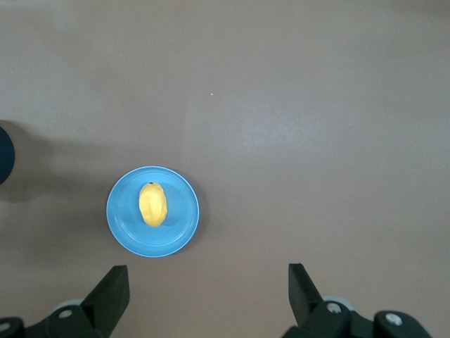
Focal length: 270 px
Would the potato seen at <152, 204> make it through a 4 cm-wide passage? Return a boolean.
false
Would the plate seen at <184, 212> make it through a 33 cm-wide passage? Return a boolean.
true
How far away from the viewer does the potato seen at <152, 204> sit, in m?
0.539
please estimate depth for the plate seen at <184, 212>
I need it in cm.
59.7
